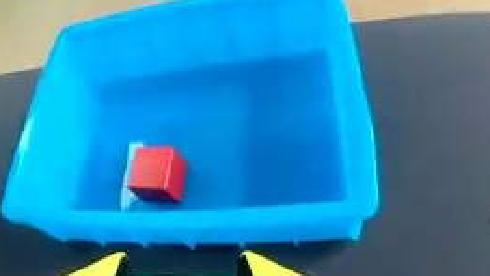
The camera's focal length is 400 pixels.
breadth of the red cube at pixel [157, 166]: 0.04 m
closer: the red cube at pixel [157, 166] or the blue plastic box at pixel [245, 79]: The red cube
